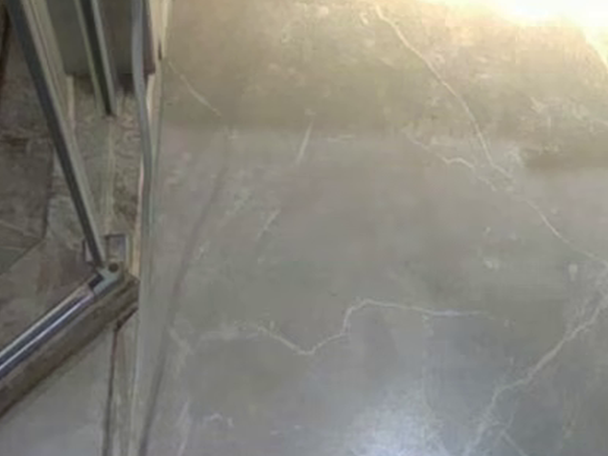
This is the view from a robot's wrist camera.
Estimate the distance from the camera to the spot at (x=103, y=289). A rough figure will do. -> 632 mm
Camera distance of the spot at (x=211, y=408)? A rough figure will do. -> 644 mm
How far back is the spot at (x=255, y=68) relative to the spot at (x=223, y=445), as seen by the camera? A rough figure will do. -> 120 mm
